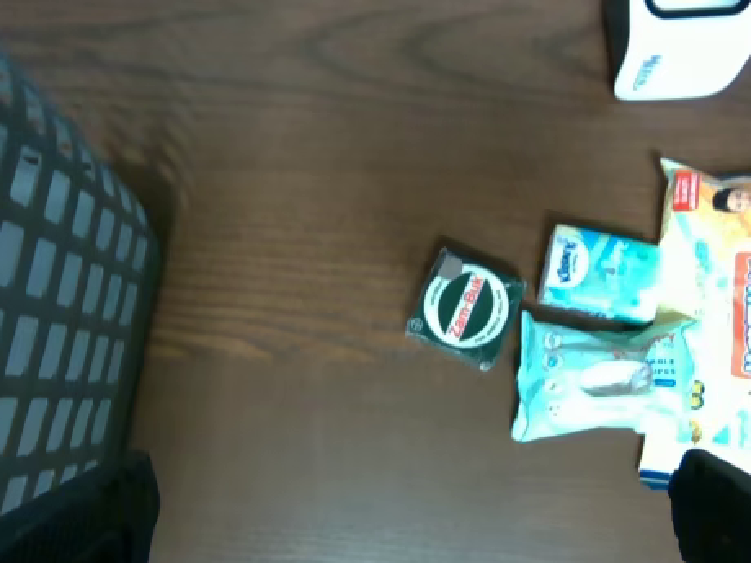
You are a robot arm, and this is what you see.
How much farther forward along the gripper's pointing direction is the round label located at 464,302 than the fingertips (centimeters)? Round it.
roughly 24 centimeters

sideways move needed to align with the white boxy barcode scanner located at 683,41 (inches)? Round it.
7 inches to the right

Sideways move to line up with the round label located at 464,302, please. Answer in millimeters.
37 millimeters to the right

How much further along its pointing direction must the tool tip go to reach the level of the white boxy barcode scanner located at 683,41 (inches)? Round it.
roughly 13 inches

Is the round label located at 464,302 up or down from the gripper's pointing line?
down

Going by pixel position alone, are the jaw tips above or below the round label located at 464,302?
below

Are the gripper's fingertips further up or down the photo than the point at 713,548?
up

